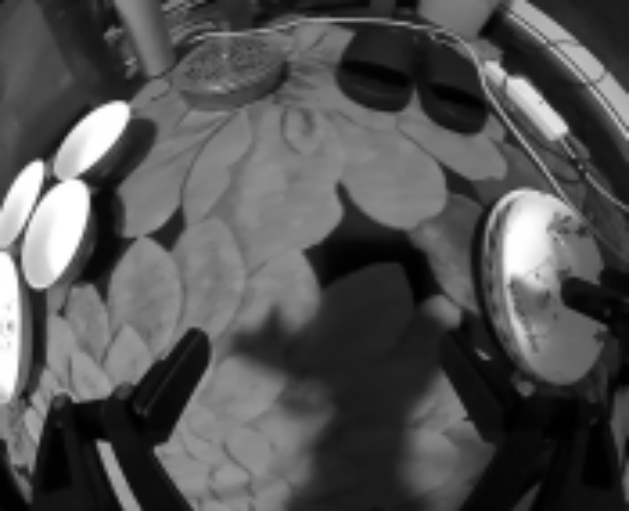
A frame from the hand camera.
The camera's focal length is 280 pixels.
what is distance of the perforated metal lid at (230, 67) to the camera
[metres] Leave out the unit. 0.251
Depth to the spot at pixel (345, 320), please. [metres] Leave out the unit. 0.201
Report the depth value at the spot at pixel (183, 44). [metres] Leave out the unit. 0.313
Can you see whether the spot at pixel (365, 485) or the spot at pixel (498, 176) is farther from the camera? spot at pixel (498, 176)
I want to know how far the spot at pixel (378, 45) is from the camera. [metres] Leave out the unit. 0.258
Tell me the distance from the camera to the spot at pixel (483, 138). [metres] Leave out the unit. 0.278
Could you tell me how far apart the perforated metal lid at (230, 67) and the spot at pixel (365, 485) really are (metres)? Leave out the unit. 0.427
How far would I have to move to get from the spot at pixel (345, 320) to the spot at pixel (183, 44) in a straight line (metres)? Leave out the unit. 0.474
